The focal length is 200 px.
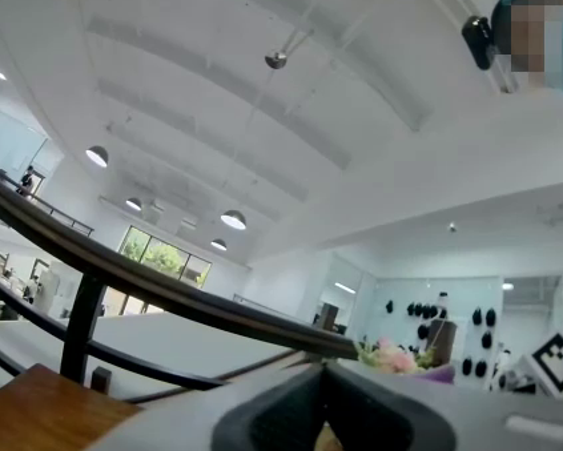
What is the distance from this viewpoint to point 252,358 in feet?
6.055

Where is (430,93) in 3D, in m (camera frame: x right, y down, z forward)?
(1.954, -1.983, 2.199)

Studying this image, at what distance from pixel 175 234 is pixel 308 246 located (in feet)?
14.778

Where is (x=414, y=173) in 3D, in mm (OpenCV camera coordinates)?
(1596, -709, 2168)

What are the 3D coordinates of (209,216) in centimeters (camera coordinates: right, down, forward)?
(-228.2, -33.2, 646.4)

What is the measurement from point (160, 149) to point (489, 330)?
844.3cm

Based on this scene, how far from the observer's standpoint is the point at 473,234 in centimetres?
306.5

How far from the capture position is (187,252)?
615.6 centimetres

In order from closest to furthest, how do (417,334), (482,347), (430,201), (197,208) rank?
(430,201) < (482,347) < (417,334) < (197,208)

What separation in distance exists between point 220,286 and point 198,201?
2639 millimetres

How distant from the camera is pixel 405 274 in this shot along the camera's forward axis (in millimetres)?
4047

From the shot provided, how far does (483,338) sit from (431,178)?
127.28 inches

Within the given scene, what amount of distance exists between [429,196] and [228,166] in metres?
4.300

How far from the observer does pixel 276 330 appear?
54.4cm

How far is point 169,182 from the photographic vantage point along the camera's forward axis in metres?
5.703

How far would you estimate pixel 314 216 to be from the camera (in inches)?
154.02

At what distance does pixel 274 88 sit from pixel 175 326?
3.639m

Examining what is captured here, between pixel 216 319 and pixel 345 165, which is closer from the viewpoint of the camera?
pixel 216 319

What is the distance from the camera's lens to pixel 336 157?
3.798 m

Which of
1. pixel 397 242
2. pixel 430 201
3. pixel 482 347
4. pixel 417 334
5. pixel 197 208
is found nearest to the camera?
pixel 430 201

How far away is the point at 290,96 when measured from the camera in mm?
3208

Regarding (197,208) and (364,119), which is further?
(197,208)

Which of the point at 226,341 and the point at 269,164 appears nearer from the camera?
the point at 226,341
